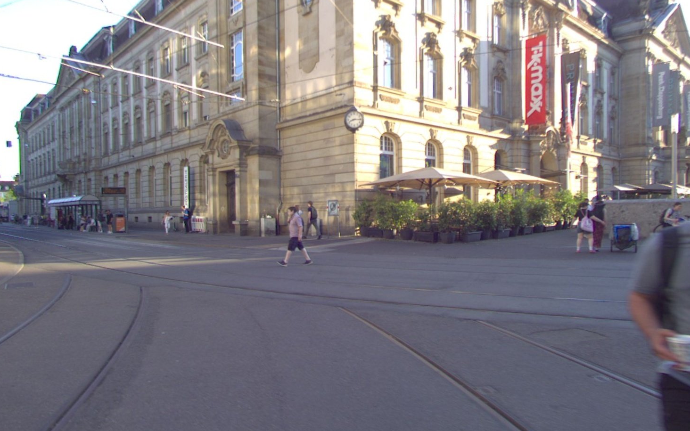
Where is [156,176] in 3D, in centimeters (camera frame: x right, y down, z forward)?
(-1596, -318, 3946)

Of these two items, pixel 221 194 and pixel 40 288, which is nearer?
pixel 40 288

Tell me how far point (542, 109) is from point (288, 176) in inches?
734

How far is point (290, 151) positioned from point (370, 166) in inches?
217

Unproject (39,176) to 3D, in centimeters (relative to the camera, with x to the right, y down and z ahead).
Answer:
(-5044, -625, 7647)

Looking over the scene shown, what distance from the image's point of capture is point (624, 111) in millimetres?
48439

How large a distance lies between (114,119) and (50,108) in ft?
97.2

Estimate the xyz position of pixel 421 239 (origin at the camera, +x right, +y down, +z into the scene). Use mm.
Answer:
(3138, 938, 19512)

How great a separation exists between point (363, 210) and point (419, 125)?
7.18 metres

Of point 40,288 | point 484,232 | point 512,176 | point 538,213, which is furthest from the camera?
point 512,176

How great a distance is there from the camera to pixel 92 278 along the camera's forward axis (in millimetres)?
10700

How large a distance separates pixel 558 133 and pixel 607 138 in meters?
14.3

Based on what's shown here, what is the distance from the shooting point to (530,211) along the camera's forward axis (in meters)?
22.8

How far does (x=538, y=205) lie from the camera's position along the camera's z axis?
2286 centimetres

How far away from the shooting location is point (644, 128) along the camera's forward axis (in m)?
47.3

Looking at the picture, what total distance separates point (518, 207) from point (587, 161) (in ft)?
87.2

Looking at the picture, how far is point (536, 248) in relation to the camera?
16065 millimetres

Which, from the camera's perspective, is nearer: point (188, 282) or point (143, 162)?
point (188, 282)

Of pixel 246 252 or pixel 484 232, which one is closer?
pixel 246 252

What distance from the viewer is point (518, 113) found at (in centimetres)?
3357

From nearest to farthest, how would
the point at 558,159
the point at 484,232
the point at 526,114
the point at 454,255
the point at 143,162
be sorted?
the point at 454,255 < the point at 484,232 < the point at 526,114 < the point at 558,159 < the point at 143,162

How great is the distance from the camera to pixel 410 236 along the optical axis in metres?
20.1

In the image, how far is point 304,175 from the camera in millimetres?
25957
